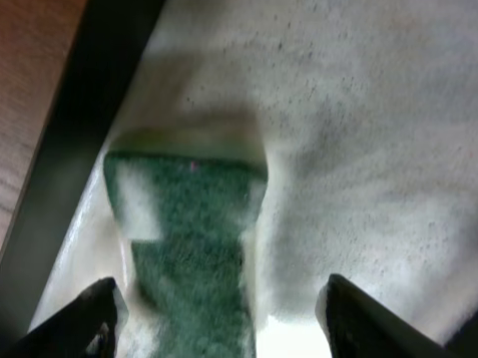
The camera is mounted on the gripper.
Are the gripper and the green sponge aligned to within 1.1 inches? Yep
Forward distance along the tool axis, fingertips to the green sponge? 0.6 inches
